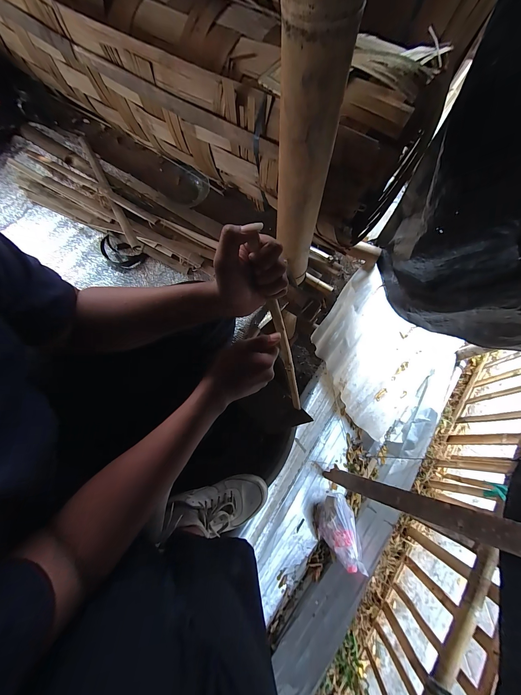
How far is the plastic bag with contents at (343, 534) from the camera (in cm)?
92.8
